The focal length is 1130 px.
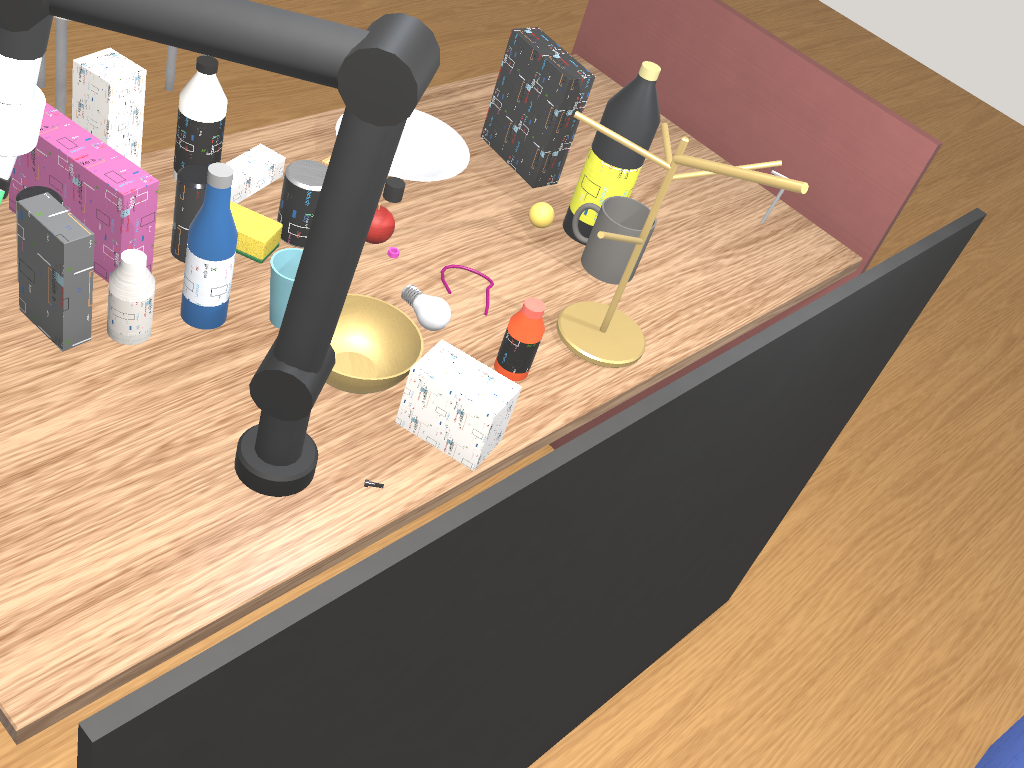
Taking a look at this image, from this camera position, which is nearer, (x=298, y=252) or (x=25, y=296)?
(x=25, y=296)

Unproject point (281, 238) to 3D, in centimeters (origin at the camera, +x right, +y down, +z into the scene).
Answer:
(-33.8, -21.4, 166.0)

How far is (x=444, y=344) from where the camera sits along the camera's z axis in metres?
1.44

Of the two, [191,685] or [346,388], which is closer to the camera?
[191,685]

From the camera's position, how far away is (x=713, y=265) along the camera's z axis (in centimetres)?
193.8

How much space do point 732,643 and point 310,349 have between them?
5.510 feet

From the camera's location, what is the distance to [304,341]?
1.18 meters

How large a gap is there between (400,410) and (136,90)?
1.920 ft

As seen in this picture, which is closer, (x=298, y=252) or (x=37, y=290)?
(x=37, y=290)

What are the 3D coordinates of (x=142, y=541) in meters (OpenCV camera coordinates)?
(-0.400, 0.170, 1.224)

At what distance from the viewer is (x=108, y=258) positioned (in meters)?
1.47

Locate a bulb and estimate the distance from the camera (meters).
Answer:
[427,308], 1.577 meters

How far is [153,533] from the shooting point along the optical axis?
1.24 metres

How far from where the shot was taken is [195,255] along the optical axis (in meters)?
1.41

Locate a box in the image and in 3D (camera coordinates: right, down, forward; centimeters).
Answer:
(536, 106), at (4.1, -46.6, 189.7)

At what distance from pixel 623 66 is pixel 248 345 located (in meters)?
1.18

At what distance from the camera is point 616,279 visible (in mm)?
1810

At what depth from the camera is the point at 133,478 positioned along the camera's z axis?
4.204 ft

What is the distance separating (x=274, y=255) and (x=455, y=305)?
0.30 m
